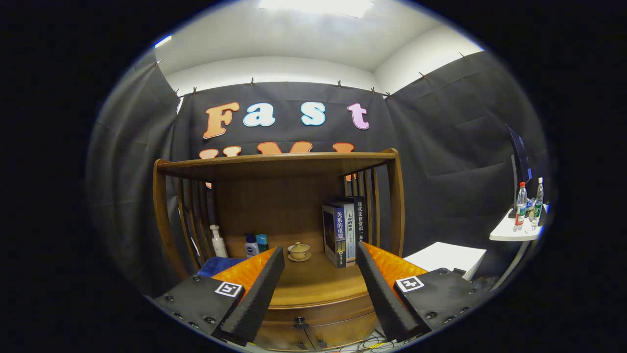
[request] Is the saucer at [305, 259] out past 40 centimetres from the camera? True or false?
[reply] True.
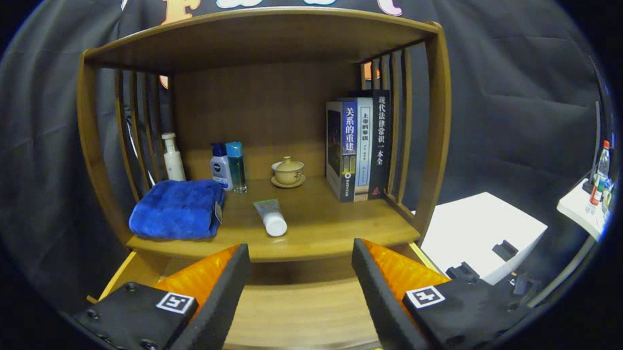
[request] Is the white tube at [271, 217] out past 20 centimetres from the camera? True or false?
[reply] True.
